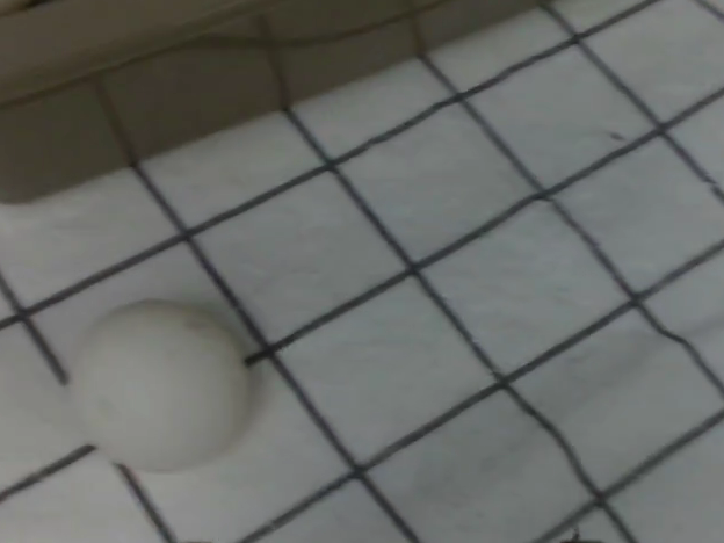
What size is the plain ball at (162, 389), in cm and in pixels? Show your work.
True size ~ 4.2 cm
Edge pixels: (135, 304), (187, 468)
Size in pixels = sqrt((187 - 135)**2 + (468 - 304)**2) = 172 px
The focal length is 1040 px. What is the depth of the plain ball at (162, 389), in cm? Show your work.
Distance = focal length * true size / size in pixels = 1040 * 4.2 / 172 = 25.4 cm
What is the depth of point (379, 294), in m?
0.30
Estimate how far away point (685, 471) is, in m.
0.28
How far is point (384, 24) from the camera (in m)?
0.29
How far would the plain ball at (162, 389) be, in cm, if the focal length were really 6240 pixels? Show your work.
Distance = focal length * true size / size in pixels = 6240 * 4.2 / 172 = 152.4 cm
